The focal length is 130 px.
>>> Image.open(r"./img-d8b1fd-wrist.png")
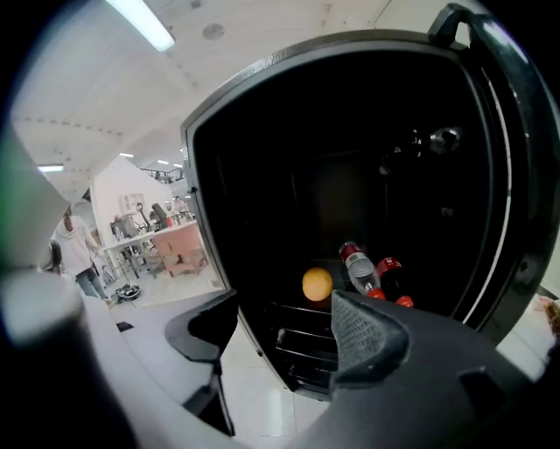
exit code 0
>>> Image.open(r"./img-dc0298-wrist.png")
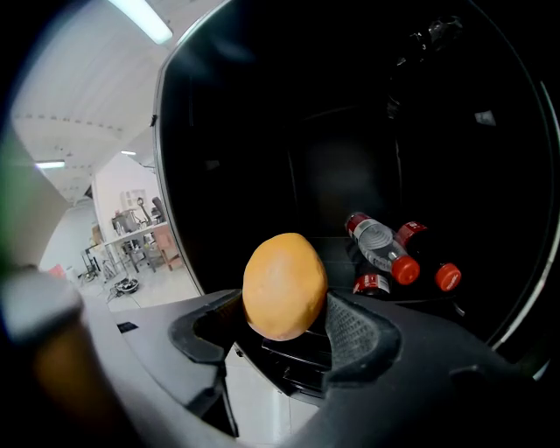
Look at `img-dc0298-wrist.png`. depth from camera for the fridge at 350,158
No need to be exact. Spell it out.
twenty-nine centimetres
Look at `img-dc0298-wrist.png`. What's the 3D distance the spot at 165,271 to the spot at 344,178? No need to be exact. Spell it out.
two hundred ninety-four centimetres
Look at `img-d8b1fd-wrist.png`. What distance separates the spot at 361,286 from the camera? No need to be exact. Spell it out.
twenty-seven centimetres
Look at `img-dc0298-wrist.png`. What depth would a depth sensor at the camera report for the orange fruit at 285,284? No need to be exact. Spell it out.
eight centimetres
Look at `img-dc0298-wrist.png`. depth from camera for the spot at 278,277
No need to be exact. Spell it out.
eight centimetres
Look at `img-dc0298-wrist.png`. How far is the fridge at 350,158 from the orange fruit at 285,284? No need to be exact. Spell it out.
thirty-five centimetres
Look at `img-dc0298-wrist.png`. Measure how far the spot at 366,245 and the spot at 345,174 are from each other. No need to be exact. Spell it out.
nineteen centimetres
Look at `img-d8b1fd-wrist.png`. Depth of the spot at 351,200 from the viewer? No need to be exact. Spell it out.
thirty-eight centimetres
